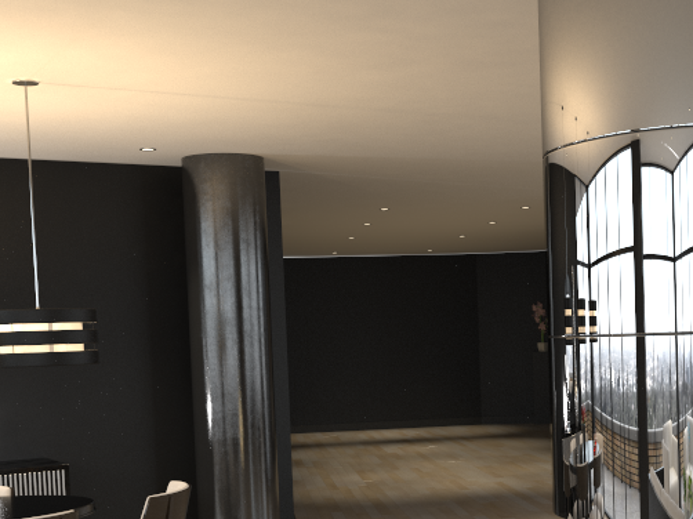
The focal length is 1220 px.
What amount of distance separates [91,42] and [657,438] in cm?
295

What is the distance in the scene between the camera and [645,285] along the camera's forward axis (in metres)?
3.52

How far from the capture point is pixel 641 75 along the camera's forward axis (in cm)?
355

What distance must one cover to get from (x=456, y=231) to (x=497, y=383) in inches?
195

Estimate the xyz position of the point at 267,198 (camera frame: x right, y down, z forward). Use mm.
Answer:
(-571, -438, 9144)

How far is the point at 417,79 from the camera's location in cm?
604

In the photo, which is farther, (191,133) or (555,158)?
(191,133)

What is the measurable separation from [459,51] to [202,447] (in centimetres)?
383

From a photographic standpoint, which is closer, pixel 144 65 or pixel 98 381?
pixel 144 65

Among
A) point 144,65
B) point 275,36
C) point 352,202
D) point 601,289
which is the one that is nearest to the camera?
point 601,289

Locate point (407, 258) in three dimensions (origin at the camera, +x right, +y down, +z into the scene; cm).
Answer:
(97, -1, 1937)

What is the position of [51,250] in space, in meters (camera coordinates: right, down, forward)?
(-1.94, -0.04, 8.40)

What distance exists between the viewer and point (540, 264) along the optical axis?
19.3 metres

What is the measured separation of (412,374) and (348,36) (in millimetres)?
14368

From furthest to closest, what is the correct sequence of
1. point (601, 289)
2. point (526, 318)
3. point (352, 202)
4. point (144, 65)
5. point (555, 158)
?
1. point (526, 318)
2. point (352, 202)
3. point (144, 65)
4. point (555, 158)
5. point (601, 289)

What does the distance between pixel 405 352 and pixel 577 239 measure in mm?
15600

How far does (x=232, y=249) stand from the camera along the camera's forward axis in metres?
8.26

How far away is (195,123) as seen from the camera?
23.5 feet

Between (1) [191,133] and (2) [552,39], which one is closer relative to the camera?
(2) [552,39]

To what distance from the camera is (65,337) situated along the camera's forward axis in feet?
18.7

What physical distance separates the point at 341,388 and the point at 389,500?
825 centimetres

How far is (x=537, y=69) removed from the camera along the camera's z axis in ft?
19.2

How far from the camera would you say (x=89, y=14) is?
480 cm
